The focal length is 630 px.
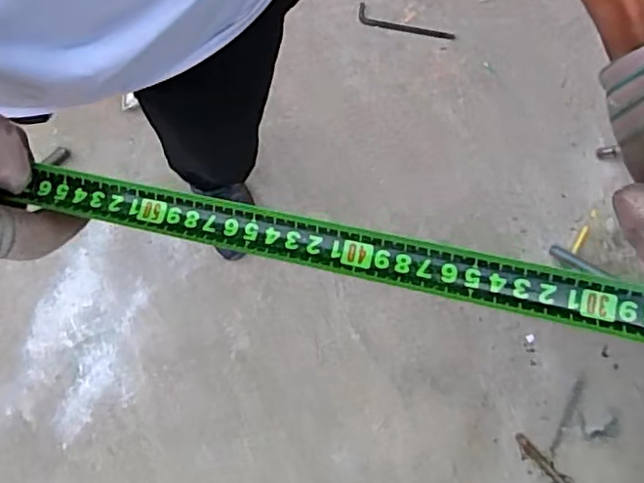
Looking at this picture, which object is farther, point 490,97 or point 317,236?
point 490,97

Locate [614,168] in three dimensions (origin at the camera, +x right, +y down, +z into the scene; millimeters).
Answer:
(664, -169, 1420)

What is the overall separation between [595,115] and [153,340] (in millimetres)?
1058

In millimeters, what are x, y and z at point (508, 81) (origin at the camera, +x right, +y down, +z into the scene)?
(419, -361, 1388)

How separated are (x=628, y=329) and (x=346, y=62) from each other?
3.831ft

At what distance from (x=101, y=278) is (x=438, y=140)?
0.762 metres

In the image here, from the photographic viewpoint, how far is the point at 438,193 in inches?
53.68

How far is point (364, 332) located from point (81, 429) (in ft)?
1.899

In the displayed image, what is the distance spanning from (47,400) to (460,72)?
3.566 ft

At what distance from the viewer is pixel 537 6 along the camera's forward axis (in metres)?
1.402

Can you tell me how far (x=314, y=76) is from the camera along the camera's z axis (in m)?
1.328

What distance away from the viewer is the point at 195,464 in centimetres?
126.0

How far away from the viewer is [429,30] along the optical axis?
4.439 ft

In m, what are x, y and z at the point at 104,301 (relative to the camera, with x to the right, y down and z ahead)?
(-0.425, 0.115, 1.240)

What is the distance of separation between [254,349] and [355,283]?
24.5 cm

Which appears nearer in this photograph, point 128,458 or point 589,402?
point 128,458

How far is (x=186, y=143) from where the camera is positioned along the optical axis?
81.1 cm

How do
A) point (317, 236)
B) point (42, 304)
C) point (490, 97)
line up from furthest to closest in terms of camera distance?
point (490, 97), point (42, 304), point (317, 236)

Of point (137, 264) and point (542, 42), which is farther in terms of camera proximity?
point (542, 42)

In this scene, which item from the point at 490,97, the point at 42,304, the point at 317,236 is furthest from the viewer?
the point at 490,97

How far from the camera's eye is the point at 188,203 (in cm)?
29.3

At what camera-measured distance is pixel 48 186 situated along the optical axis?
0.312 m

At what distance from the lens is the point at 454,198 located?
1.366 m
